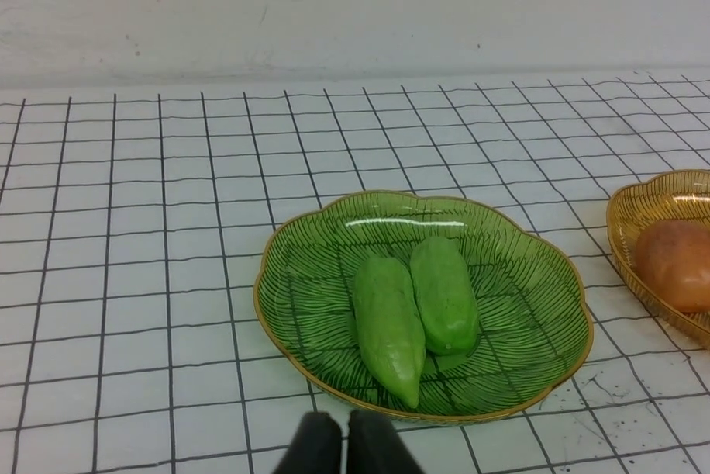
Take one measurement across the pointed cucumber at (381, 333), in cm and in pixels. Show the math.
True size ≈ 4.5 cm
Edge pixels: (357, 338), (421, 326)
Size in pixels = √((421 - 357)² + (338 - 326)²) = 65 px
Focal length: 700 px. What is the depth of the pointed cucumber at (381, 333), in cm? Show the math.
Depth = focal length · true size / size in pixels = 700 · 4.5 / 65 = 48.5 cm
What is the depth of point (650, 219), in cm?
63.4
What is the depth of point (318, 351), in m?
0.51
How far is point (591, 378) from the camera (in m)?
0.51
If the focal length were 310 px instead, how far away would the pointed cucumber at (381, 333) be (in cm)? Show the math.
Depth = focal length · true size / size in pixels = 310 · 4.5 / 65 = 21.5 cm
